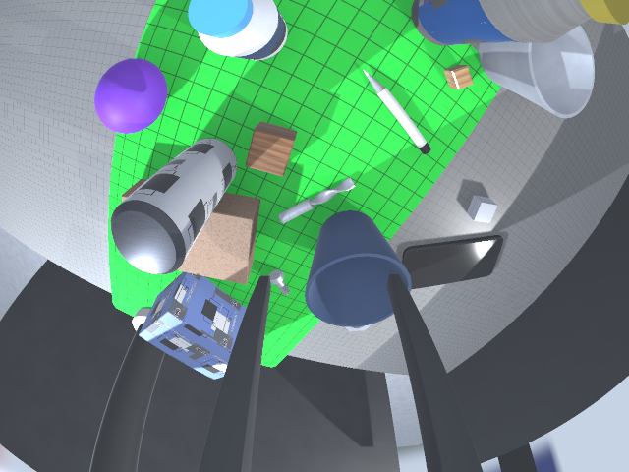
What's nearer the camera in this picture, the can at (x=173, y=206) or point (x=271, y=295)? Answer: the can at (x=173, y=206)
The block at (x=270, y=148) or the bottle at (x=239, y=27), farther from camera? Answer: the block
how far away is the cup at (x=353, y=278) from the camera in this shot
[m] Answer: approximately 0.284 m
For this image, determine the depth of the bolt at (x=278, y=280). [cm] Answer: approximately 30.6 cm
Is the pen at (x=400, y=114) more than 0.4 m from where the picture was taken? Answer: no
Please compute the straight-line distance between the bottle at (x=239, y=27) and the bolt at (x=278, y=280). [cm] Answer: approximately 25.8 cm
